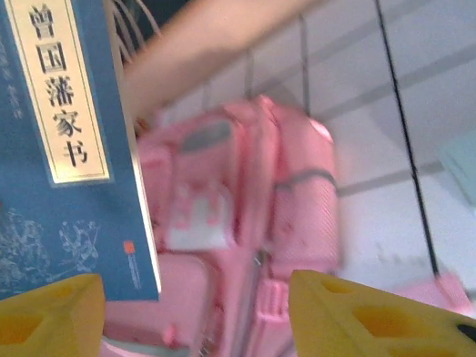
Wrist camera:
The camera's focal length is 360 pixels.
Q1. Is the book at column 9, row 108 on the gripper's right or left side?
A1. Left

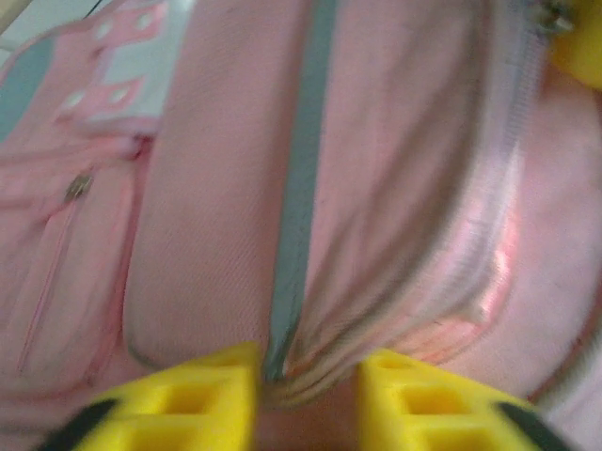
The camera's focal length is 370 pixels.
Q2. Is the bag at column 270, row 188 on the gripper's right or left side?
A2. Left

